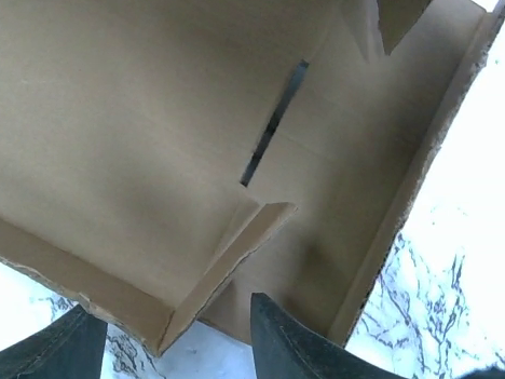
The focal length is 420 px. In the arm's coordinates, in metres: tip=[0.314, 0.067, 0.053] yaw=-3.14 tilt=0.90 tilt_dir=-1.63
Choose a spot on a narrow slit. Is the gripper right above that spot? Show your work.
Narrow slit: pixel (295, 82)
Going straight down, the gripper lands at: (177, 295)
Offset right in the picture ≈ 0.052 m
Offset up in the picture ≈ 0.093 m
Picture right, in the arm's axes = (cos(yaw), sin(yaw)) = (cos(-3.14), sin(-3.14)) = (-1.000, -0.002)
Picture up, in the arm's axes = (-sin(yaw), cos(yaw)) = (0.002, -1.000)
Move = offset right · picture right + offset up · picture up = 0.052 · (-1.000, -0.002) + 0.093 · (0.002, -1.000) = (-0.052, -0.093) m
Goal = tip + move = (0.314, 0.067) + (-0.052, -0.093) = (0.262, -0.026) m
Distance to move = √((-0.052)² + (-0.093)²) = 0.107 m
Lined up (within 0.02 m)? 0.107 ≥ 0.02, so no
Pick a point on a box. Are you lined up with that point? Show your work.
Box: pixel (74, 129)
Going straight down, the gripper lands at: (177, 295)
Offset right in the picture ≈ -0.045 m
Offset up in the picture ≈ 0.073 m
Picture right, in the arm's axes = (cos(yaw), sin(yaw)) = (cos(-3.14), sin(-3.14)) = (-1.000, -0.002)
Picture up, in the arm's axes = (-sin(yaw), cos(yaw)) = (0.002, -1.000)
Move = offset right · picture right + offset up · picture up = -0.045 · (-1.000, -0.002) + 0.073 · (0.002, -1.000) = (0.045, -0.073) m
Goal = tip + move = (0.314, 0.067) + (0.045, -0.073) = (0.359, -0.006) m
Distance to move = √(0.045² + (-0.073)²) = 0.086 m
Lined up (within 0.02 m)? 0.086 ≥ 0.02, so no
